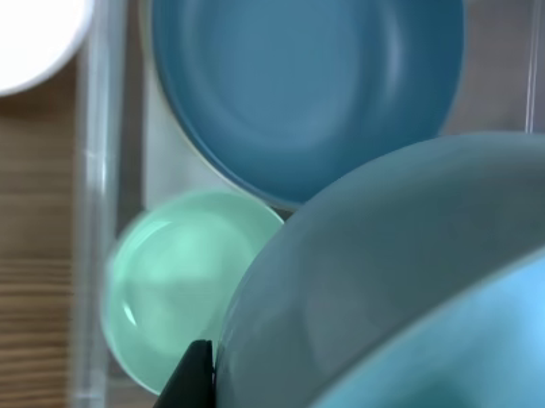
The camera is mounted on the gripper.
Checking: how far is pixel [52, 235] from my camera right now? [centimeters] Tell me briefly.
In camera coordinates, pixel [52, 235] has a depth of 25.1 centimeters.

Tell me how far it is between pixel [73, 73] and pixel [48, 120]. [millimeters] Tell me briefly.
Measured point to point, pixel [73, 73] and pixel [48, 120] are 33 millimeters apart.

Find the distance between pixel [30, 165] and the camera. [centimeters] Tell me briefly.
From the lens, pixel [30, 165] is about 24.4 centimeters away.

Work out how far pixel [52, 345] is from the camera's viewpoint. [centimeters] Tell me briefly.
The estimated depth of pixel [52, 345] from the camera is 25.3 centimeters.

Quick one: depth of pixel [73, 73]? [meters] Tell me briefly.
From where the picture was taken, pixel [73, 73] is about 0.253 meters away.

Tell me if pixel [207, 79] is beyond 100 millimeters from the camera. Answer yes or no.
Yes

